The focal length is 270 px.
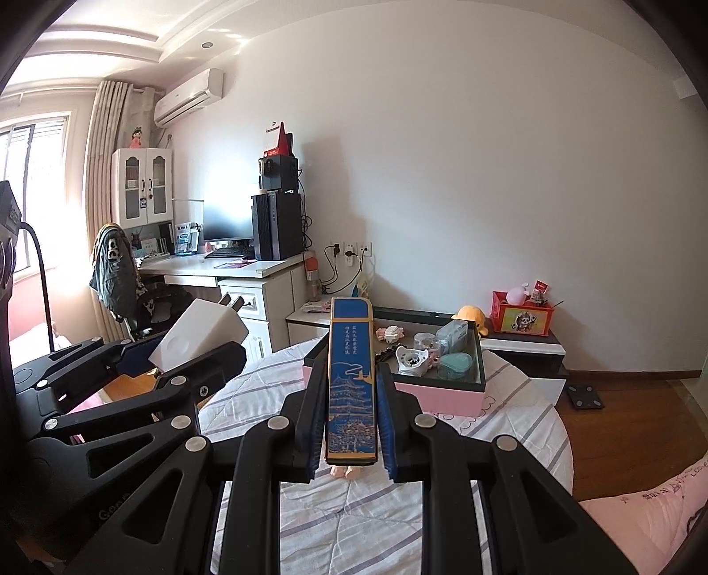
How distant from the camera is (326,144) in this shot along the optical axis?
4.763 feet

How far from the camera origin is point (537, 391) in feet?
1.225

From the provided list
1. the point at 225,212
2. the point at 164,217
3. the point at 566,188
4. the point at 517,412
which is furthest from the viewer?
the point at 164,217

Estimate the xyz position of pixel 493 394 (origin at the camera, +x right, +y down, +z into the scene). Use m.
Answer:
(0.235, 0.149, 0.384)

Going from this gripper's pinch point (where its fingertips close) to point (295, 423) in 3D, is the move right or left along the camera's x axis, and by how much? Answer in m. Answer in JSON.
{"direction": "left", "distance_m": 0.018}

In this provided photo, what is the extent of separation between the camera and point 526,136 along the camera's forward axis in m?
1.070

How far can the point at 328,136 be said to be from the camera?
1433 mm

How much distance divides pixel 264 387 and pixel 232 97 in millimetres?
2193

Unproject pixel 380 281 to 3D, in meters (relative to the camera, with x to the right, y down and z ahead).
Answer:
(0.184, -0.131, 1.611)

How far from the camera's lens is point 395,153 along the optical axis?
53.28 inches

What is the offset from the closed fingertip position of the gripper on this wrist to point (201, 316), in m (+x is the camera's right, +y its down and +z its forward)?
(-0.082, -0.029, 0.005)

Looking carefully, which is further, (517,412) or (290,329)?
(290,329)

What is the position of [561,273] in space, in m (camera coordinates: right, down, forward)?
(1.233, -0.175, 1.226)

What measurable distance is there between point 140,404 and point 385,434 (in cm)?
8.7

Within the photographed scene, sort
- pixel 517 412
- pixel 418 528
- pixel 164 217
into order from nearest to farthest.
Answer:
pixel 418 528
pixel 517 412
pixel 164 217

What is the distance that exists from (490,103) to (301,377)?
5.419 feet

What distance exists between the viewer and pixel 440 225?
4.596 feet

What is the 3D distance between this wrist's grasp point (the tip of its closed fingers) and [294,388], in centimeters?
33.2

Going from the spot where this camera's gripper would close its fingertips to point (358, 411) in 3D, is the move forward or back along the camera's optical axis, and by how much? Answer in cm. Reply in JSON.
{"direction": "back", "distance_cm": 3.0}

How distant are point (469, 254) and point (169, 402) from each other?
1.536 m

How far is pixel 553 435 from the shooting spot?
0.893ft

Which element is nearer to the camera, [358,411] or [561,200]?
[358,411]

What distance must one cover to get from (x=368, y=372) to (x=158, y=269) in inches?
75.70

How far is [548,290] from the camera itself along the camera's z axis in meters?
1.283

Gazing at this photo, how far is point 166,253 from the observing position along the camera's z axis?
205.3 centimetres

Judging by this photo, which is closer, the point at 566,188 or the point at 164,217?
the point at 566,188

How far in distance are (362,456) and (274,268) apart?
128.8 centimetres
